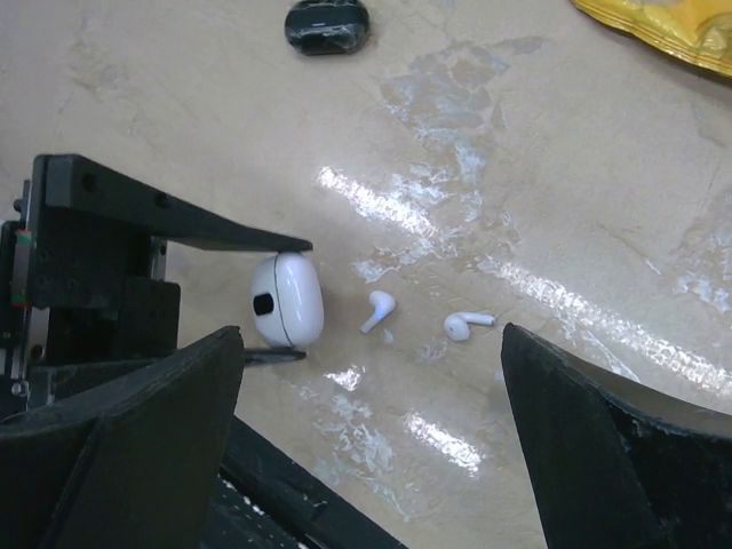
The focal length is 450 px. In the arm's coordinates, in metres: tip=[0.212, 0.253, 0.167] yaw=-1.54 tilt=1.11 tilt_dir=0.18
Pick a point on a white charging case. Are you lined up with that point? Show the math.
White charging case: at (286, 286)
Going straight down, the gripper lands at: (442, 355)
Error right in the picture ≈ -0.069 m
Error up in the picture ≈ 0.034 m
Picture right, in the arm's axes = (cos(yaw), sin(yaw)) = (cos(-1.54), sin(-1.54)) = (0.031, -1.000)
Picture up, in the arm's axes = (-sin(yaw), cos(yaw)) = (1.000, 0.031)
Move = error right * picture right + error up * picture up = -0.069 * (0.031, -1.000) + 0.034 * (1.000, 0.031) = (0.032, 0.070) m
New position = tip + move = (0.212, 0.253) + (0.032, 0.070) = (0.244, 0.323) m
Length of the move = sqrt(0.032^2 + 0.070^2) = 0.077 m
Lined up (within 0.02 m)? 0.077 >= 0.02, so no
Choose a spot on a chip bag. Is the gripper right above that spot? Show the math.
Chip bag: at (690, 29)
Going straight down, the gripper lands at: (442, 355)
Error right in the picture ≈ 0.155 m
Error up in the picture ≈ 0.181 m
Picture right, in the arm's axes = (cos(yaw), sin(yaw)) = (cos(-1.54), sin(-1.54)) = (0.031, -1.000)
Picture up, in the arm's axes = (-sin(yaw), cos(yaw)) = (1.000, 0.031)
Move = error right * picture right + error up * picture up = 0.155 * (0.031, -1.000) + 0.181 * (1.000, 0.031) = (0.186, -0.149) m
New position = tip + move = (0.212, 0.253) + (0.186, -0.149) = (0.398, 0.104) m
Length of the move = sqrt(0.186^2 + (-0.149)^2) = 0.238 m
Lined up (within 0.02 m)? 0.238 >= 0.02, so no
